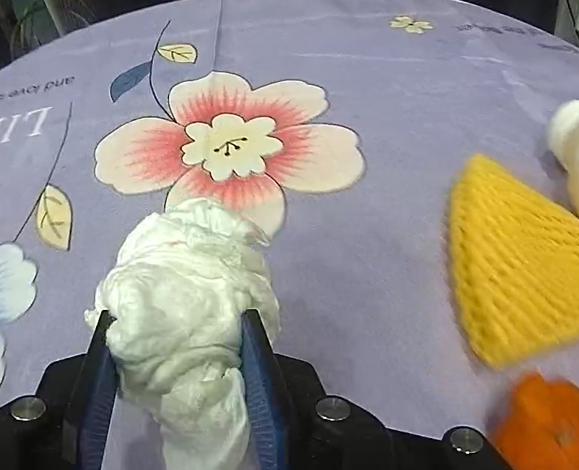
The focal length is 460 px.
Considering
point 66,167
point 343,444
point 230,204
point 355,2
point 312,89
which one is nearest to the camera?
point 343,444

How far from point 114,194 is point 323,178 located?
0.400 ft

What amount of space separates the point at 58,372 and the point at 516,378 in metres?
0.176

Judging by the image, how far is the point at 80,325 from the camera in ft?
0.650

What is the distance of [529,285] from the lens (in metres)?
0.176

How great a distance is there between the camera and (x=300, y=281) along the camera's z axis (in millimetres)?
211

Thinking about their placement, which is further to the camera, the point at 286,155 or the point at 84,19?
the point at 84,19

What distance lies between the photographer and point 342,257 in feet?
0.715

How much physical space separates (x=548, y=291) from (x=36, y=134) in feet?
1.134

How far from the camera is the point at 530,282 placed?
178 mm

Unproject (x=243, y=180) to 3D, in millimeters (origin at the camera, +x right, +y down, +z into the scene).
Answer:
(-26, -31, 254)

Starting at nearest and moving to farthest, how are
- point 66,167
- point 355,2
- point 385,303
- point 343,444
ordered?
1. point 343,444
2. point 385,303
3. point 66,167
4. point 355,2

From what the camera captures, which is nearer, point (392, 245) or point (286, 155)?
point (392, 245)

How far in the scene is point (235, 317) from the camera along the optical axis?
113 mm

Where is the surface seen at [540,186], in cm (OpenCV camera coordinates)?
(15.0, -2.5, 23.8)

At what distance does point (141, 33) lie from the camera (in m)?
0.391

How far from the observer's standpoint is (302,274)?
0.213m

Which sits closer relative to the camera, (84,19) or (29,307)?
(29,307)

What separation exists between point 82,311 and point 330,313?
11.8 cm

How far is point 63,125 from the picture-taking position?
0.304m

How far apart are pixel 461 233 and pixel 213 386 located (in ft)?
0.467

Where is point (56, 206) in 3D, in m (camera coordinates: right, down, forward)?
(-0.141, -0.016, 0.250)

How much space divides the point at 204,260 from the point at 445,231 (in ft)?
0.478
